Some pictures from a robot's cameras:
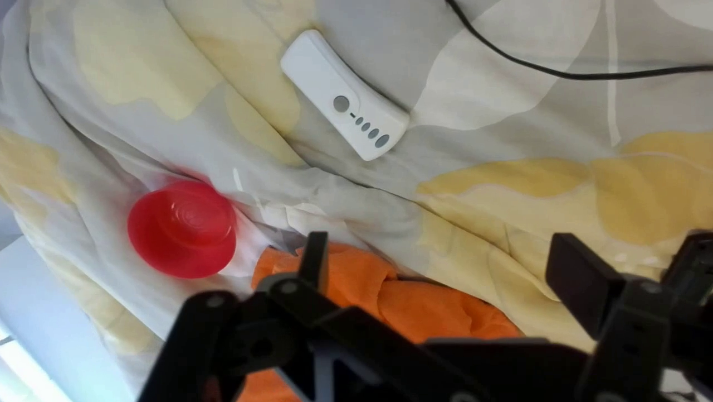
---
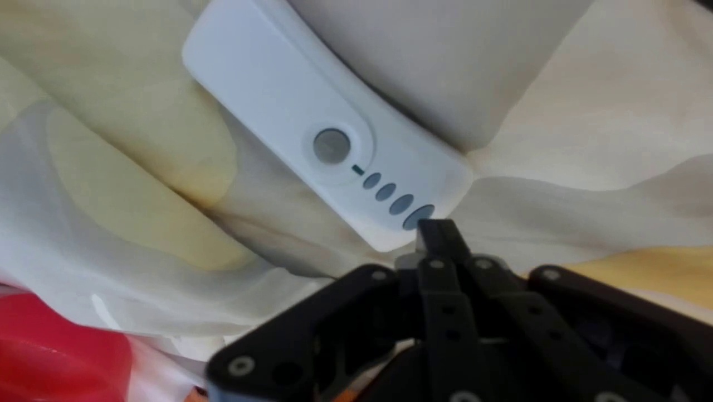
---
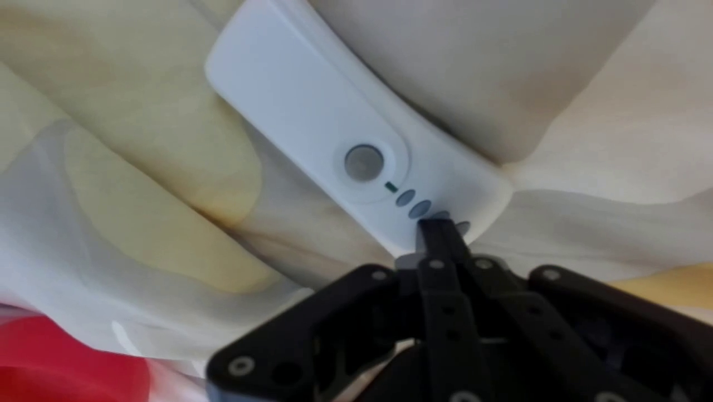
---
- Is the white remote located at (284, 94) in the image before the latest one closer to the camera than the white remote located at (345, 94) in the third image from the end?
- Yes
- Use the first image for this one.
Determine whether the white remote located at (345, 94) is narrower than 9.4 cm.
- Yes
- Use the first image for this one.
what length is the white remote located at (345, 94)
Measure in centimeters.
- Approximately 13.0 cm
